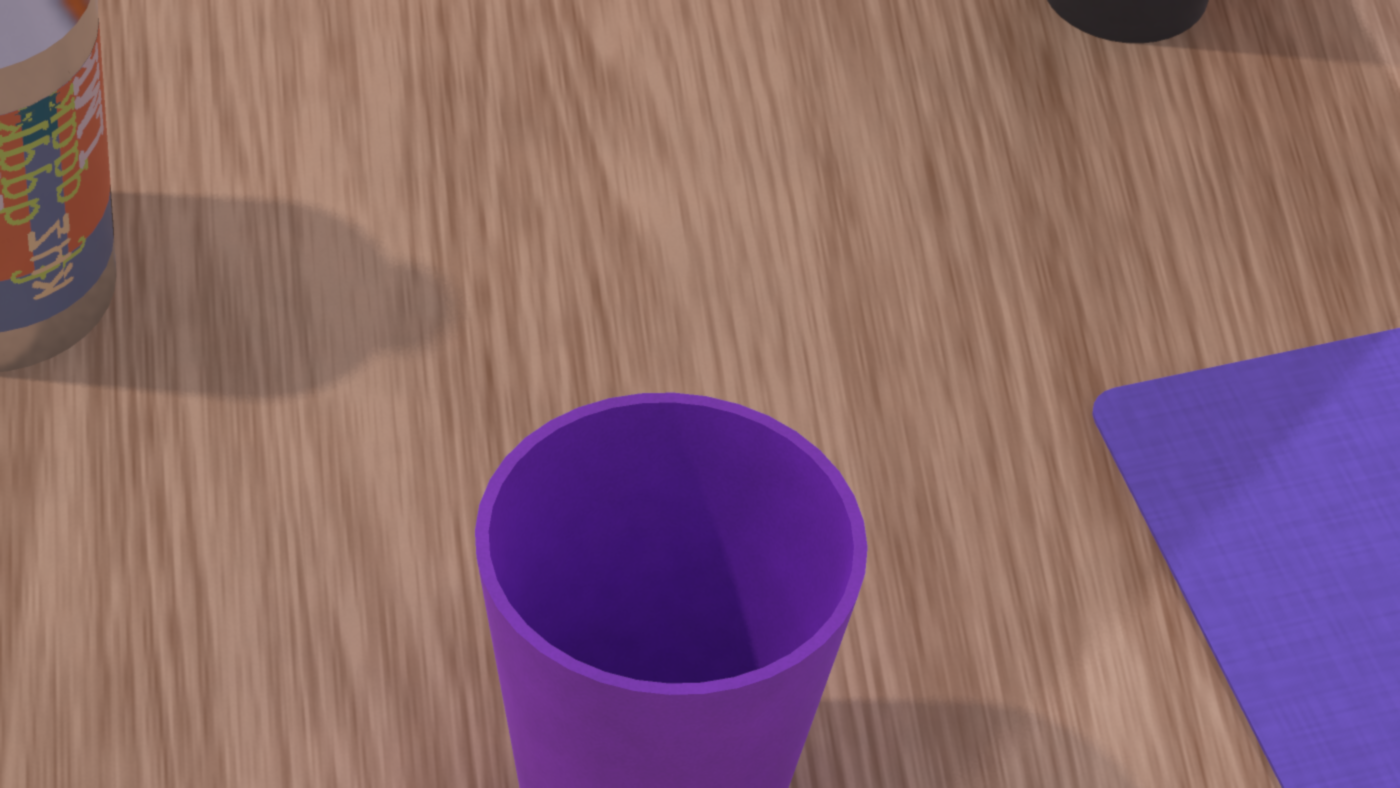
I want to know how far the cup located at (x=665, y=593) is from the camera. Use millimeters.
Looks like 958 mm.
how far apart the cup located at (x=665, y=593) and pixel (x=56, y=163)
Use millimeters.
Straight line: 187 mm.
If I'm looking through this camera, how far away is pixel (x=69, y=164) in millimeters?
Depth: 1006 mm.
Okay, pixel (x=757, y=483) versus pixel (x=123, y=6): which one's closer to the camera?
Looks like pixel (x=757, y=483).
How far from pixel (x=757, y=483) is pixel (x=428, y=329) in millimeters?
Estimated: 162 mm.
